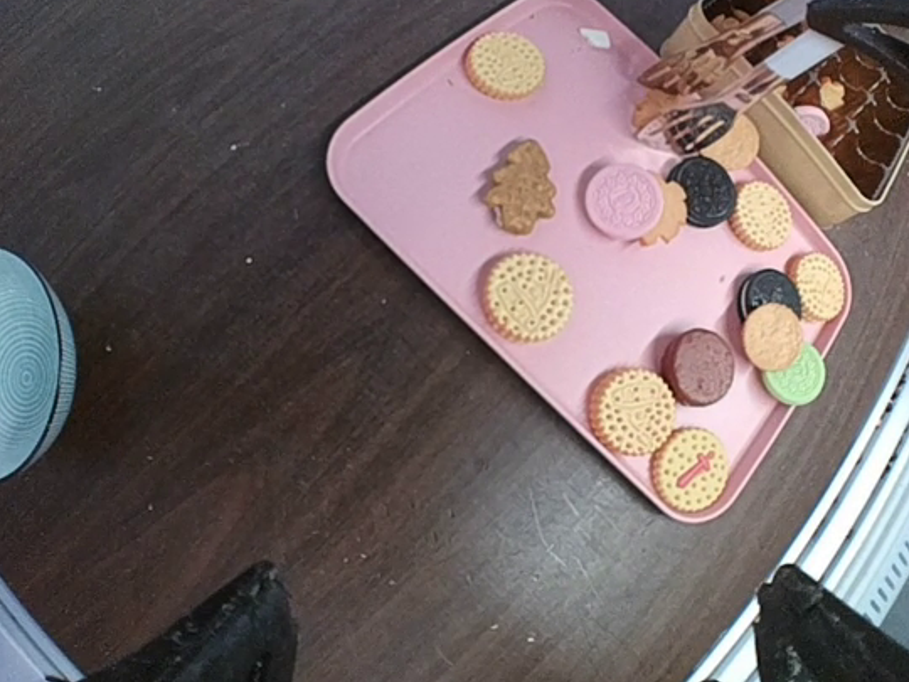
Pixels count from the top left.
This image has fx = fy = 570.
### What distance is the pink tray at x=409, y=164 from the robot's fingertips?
Approximately 25.6 cm

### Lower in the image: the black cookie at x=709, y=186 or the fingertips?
The fingertips

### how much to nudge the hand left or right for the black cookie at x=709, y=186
Right: 11.5 cm

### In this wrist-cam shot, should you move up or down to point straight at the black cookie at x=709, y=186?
Up

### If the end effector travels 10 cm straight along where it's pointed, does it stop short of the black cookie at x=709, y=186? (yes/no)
Yes

